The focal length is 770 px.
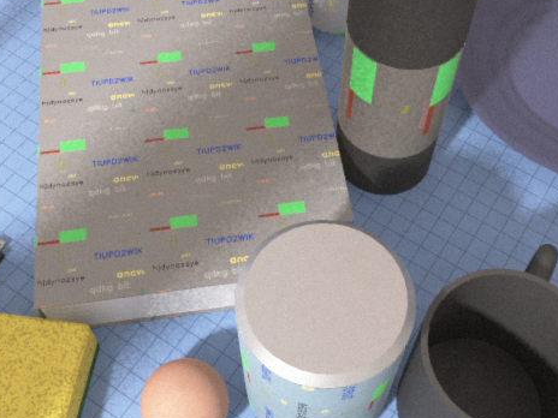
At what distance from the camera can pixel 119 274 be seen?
0.40 meters

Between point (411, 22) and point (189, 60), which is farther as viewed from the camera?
point (189, 60)

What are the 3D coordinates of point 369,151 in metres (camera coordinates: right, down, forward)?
(0.051, -0.032, 0.427)

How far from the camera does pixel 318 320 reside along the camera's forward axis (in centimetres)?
30.4

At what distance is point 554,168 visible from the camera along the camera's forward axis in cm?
44.9

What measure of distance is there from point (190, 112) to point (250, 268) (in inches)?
6.38

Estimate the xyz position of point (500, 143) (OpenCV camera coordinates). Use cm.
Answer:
(14.0, -4.1, 48.0)

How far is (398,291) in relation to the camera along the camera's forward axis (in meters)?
0.31

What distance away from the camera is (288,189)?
0.42 meters

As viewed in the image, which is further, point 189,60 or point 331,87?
point 331,87

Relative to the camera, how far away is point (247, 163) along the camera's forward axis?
1.416 feet

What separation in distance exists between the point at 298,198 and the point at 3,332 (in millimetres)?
167

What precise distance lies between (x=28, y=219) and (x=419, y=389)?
251mm

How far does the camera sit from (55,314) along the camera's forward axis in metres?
0.40

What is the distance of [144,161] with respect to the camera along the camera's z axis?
17.04 inches

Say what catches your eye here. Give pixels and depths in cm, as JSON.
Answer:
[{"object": "mug", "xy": [498, 371], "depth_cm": 40.2}, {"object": "ball", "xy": [184, 402], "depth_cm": 35.7}, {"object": "can", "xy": [322, 330], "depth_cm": 30.2}]

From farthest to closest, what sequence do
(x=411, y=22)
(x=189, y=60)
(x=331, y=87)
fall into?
(x=331, y=87) → (x=189, y=60) → (x=411, y=22)

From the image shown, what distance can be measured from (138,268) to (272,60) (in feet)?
0.51
